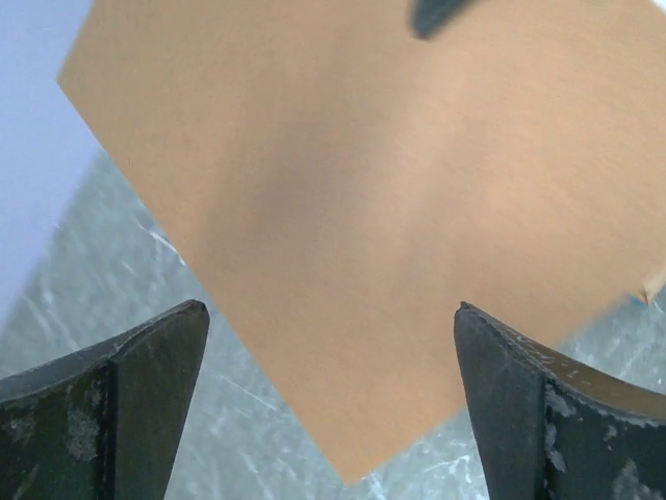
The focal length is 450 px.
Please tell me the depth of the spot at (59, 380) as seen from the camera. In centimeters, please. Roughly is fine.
Approximately 8 cm
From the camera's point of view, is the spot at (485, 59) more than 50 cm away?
No
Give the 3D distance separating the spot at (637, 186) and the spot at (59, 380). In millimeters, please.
Approximately 227 mm
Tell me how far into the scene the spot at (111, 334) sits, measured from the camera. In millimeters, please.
Approximately 563 mm
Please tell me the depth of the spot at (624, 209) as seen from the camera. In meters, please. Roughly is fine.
Approximately 0.20 m
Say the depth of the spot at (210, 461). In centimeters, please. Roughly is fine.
Approximately 50 cm
